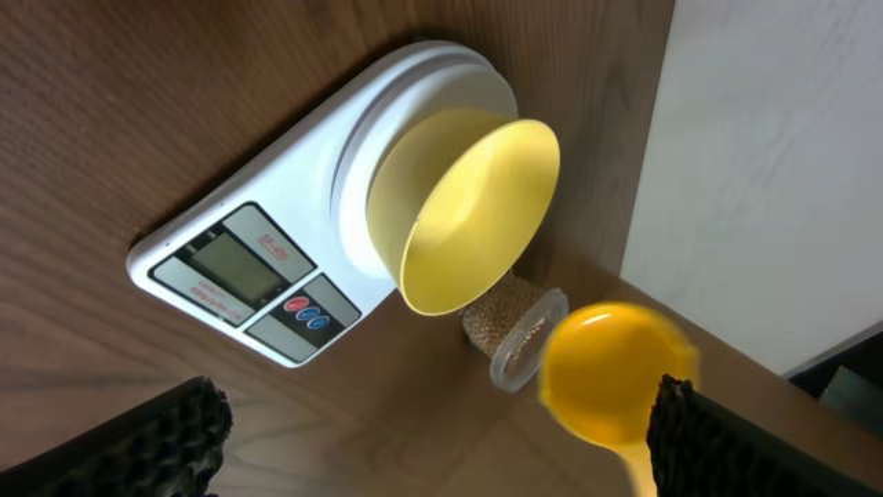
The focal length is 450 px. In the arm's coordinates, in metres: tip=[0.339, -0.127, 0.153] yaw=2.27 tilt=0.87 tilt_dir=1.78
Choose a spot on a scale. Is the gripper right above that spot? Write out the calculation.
Scale: pixel (249, 276)
Where the gripper would land: (137, 117)
Error right in the picture ≈ 0.008 m
Error up in the picture ≈ -0.087 m
Picture right, in the arm's axes = (cos(yaw), sin(yaw)) = (cos(2.27), sin(2.27)) = (-0.644, 0.765)
Picture up, in the arm's axes = (-sin(yaw), cos(yaw)) = (-0.765, -0.644)
Move = error right × picture right + error up × picture up = 0.008 × (-0.644, 0.765) + (-0.087) × (-0.765, -0.644) = (0.061, 0.062) m
Target = tip + move = (0.339, -0.127) + (0.061, 0.062) = (0.400, -0.065) m
Distance to move = √(0.061² + 0.062²) = 0.087 m
Lined up (within 0.02 m)? 0.087 ≥ 0.02, so no
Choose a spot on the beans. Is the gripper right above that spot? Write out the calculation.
Beans: pixel (494, 315)
Where the gripper would land: (137, 117)
Error right in the picture ≈ 0.200 m
Error up in the picture ≈ -0.294 m
Picture right, in the arm's axes = (cos(yaw), sin(yaw)) = (cos(2.27), sin(2.27)) = (-0.644, 0.765)
Picture up, in the arm's axes = (-sin(yaw), cos(yaw)) = (-0.765, -0.644)
Move = error right × picture right + error up × picture up = 0.200 × (-0.644, 0.765) + (-0.294) × (-0.765, -0.644) = (0.096, 0.342) m
Target = tip + move = (0.339, -0.127) + (0.096, 0.342) = (0.435, 0.215) m
Distance to move = √(0.096² + 0.342²) = 0.355 m
Lined up (within 0.02 m)? 0.355 ≥ 0.02, so no
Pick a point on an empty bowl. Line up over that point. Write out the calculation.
Empty bowl: pixel (476, 214)
Where the gripper would land: (137, 117)
Error right in the picture ≈ 0.142 m
Error up in the picture ≈ -0.108 m
Picture right, in the arm's axes = (cos(yaw), sin(yaw)) = (cos(2.27), sin(2.27)) = (-0.644, 0.765)
Picture up, in the arm's axes = (-sin(yaw), cos(yaw)) = (-0.765, -0.644)
Move = error right × picture right + error up × picture up = 0.142 × (-0.644, 0.765) + (-0.108) × (-0.765, -0.644) = (-0.009, 0.178) m
Target = tip + move = (0.339, -0.127) + (-0.009, 0.178) = (0.330, 0.051) m
Distance to move = √((-0.009)² + 0.178²) = 0.178 m
Lined up already (within 0.02 m)? 0.178 ≥ 0.02, so no
